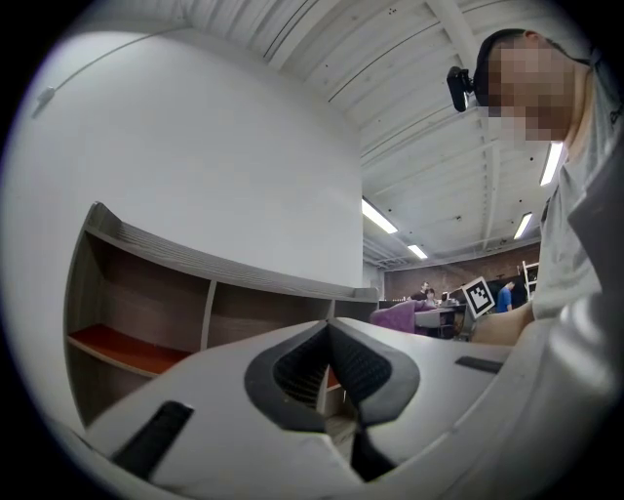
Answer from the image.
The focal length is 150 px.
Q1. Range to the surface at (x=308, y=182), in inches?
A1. 25.9 inches

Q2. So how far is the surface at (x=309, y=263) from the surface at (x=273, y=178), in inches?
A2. 14.4 inches

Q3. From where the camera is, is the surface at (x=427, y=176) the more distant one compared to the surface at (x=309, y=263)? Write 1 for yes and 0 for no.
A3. 1

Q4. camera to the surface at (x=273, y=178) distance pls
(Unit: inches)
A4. 20.9 inches

